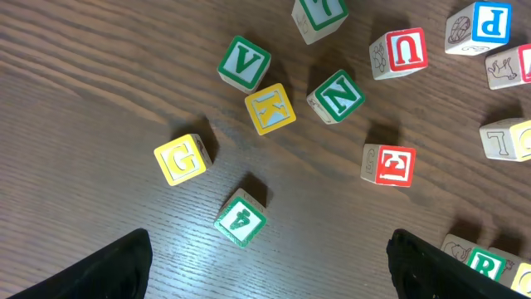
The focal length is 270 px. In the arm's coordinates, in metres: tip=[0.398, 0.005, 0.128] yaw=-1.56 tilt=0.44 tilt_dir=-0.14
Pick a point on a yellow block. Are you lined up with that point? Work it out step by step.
Yellow block: at (268, 104)
Spot straight below the gripper: (255, 186)
Gap right in the image: about 0.009 m
Gap up in the image: about 0.065 m
Image right, in the arm's axes = (cos(yaw), sin(yaw)) = (cos(-1.56), sin(-1.56)) = (0.011, -1.000)
Image up, in the arm's axes = (-sin(yaw), cos(yaw)) = (1.000, 0.011)
Move = gap right * image right + gap up * image up = 0.009 * (0.011, -1.000) + 0.065 * (1.000, 0.011) = (0.065, -0.008) m
New position = tip + move = (0.398, 0.005) + (0.065, -0.008) = (0.463, -0.003) m
Length of the move = sqrt(0.065^2 + (-0.008)^2) = 0.065 m
Lined up (within 0.02 m)? 0.065 >= 0.02, so no
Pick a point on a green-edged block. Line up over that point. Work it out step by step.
Green-edged block: at (241, 223)
Spot straight below the gripper: (255, 186)
Gap right in the image: about -0.010 m
Gap up in the image: about -0.023 m
Image right, in the arm's axes = (cos(yaw), sin(yaw)) = (cos(-1.56), sin(-1.56)) = (0.011, -1.000)
Image up, in the arm's axes = (-sin(yaw), cos(yaw)) = (1.000, 0.011)
Move = gap right * image right + gap up * image up = -0.010 * (0.011, -1.000) + (-0.023) * (1.000, 0.011) = (-0.023, 0.010) m
New position = tip + move = (0.398, 0.005) + (-0.023, 0.010) = (0.375, 0.015) m
Length of the move = sqrt((-0.023)^2 + 0.010^2) = 0.025 m
Lined up before the move (within 0.02 m)? 0.025 >= 0.02, so no
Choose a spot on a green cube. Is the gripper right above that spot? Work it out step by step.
Green cube: at (244, 66)
Spot straight below the gripper: (255, 186)
Gap right in the image: about -0.009 m
Gap up in the image: about 0.093 m
Image right, in the arm's axes = (cos(yaw), sin(yaw)) = (cos(-1.56), sin(-1.56)) = (0.011, -1.000)
Image up, in the arm's axes = (-sin(yaw), cos(yaw)) = (1.000, 0.011)
Move = gap right * image right + gap up * image up = -0.009 * (0.011, -1.000) + 0.093 * (1.000, 0.011) = (0.093, 0.010) m
New position = tip + move = (0.398, 0.005) + (0.093, 0.010) = (0.491, 0.015) m
Length of the move = sqrt(0.093^2 + 0.010^2) = 0.094 m
Lined up (within 0.02 m)? 0.094 >= 0.02, so no
